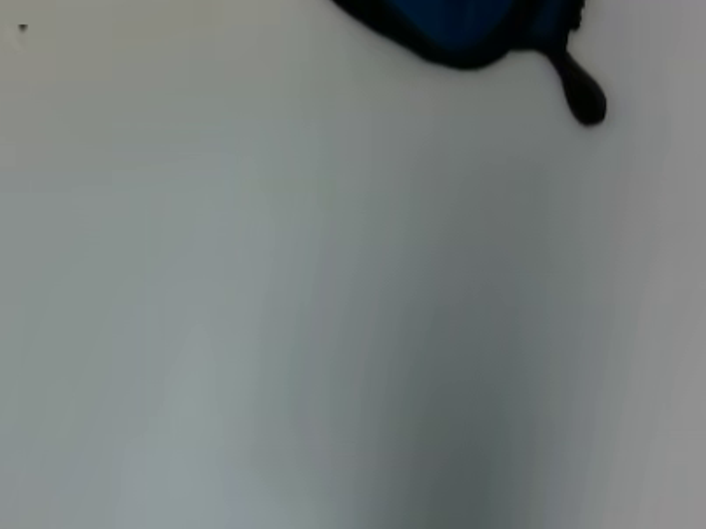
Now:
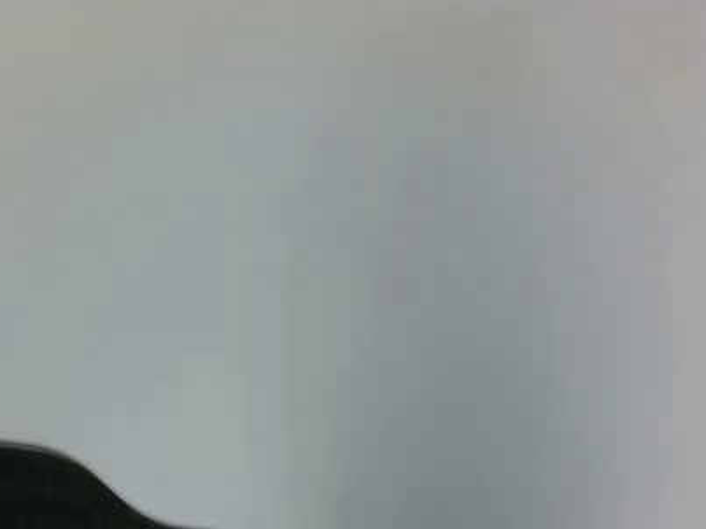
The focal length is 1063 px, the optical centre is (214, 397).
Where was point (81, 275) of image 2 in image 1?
[107, 404]
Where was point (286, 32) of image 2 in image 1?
[307, 166]
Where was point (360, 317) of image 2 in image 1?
[357, 458]
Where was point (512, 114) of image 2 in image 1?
[518, 264]
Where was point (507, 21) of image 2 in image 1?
[525, 164]
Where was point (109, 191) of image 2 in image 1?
[133, 324]
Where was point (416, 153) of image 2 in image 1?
[422, 300]
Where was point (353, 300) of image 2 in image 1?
[352, 441]
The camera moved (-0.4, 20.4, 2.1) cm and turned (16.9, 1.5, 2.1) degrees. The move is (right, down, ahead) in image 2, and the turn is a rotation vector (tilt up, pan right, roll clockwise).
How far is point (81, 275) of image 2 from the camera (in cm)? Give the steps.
Match in image 1: (107, 404)
Lens distortion: small
Corrected for the turn = (107, 404) rotated by (-16.9, -1.5, -2.1) degrees = (79, 733)
Shift in y = 733 − 275 = 458 px
Pixels from centre = 733 − 397 = 336 px
Depth = (focal length × move down − pixels from centre × move ahead) ÷ shift = (1063 × 20.4 − 336 × 2.1) ÷ 458 = (21685.2 − 705.6) ÷ 458 = 20979.6 ÷ 458 = 45.8 cm
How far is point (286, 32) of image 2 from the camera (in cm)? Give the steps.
Match in image 1: (307, 166)
Lens distortion: small
Corrected for the turn = (307, 166) rotated by (-16.9, -1.5, -2.1) degrees = (275, 481)
Shift in y = 481 − 32 = 449 px
Pixels from centre = 481 − 397 = 84 px
Depth = (focal length × move down − pixels from centre × move ahead) ÷ shift = (1063 × 20.4 − 84 × 2.1) ÷ 449 = (21685.2 − 176.4) ÷ 449 = 21508.8 ÷ 449 = 47.9 cm
